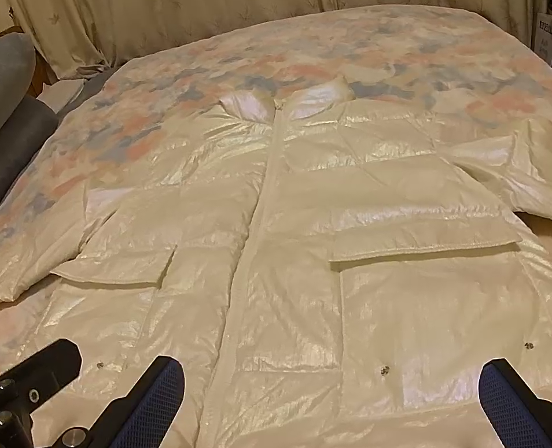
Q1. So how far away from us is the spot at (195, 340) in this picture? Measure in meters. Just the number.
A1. 0.310

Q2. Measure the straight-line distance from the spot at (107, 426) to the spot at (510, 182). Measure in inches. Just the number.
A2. 17.6

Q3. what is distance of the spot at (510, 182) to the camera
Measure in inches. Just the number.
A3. 14.2

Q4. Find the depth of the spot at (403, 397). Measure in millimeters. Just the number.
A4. 231

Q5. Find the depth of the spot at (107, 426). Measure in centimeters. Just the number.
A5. 7.2

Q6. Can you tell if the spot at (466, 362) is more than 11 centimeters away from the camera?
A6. yep

